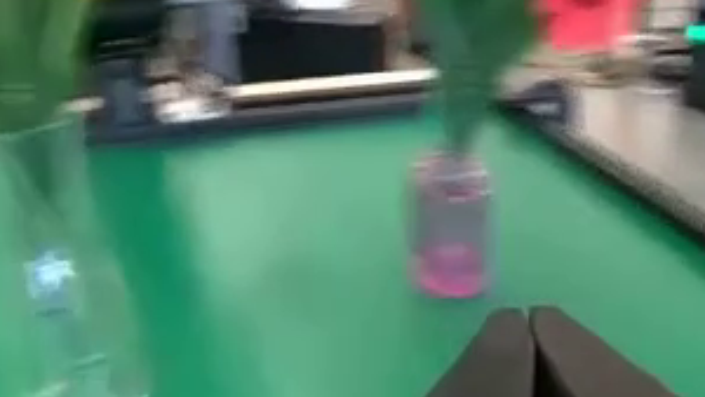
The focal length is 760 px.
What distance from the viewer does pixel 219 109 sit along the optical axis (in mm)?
797

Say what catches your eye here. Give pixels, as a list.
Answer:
- clear glass vase [74, 315]

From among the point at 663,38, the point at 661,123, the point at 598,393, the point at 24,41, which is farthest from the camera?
the point at 663,38

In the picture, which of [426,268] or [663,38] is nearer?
[426,268]

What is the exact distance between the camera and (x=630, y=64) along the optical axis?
14.451 feet

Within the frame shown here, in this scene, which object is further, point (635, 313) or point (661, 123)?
point (661, 123)

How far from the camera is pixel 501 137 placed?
752 millimetres

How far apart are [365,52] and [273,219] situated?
254.4cm

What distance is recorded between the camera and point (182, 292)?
0.501 metres

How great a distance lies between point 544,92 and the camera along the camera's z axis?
0.784 meters

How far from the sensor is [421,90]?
0.878 m

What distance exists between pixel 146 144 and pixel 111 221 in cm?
18.8

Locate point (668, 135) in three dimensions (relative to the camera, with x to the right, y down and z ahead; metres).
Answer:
(1.485, -0.299, 3.437)

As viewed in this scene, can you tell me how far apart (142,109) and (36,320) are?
0.430 metres

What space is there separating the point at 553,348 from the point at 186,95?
0.732 meters

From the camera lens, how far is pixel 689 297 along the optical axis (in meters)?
0.448

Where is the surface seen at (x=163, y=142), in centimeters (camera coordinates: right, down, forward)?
(-18.3, -5.5, 78.5)

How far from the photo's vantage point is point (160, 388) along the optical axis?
40.5 cm
